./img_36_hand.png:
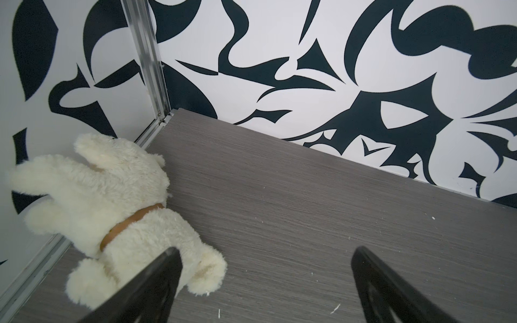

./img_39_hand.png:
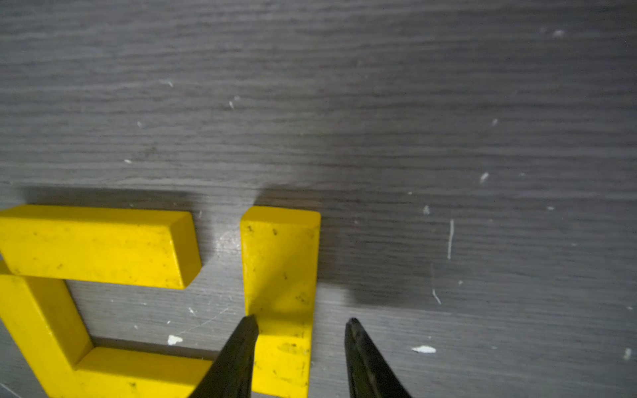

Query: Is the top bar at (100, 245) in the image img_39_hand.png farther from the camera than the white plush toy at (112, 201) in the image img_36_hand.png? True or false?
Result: False
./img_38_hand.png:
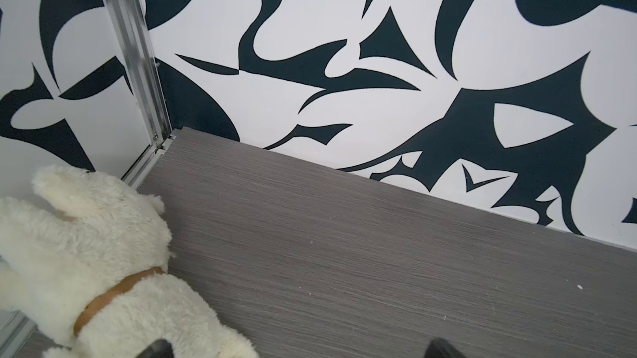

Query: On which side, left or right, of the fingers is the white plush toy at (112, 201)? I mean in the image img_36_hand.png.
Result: Left
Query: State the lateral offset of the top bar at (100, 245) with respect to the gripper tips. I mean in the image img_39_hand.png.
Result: Left by 3.5 inches
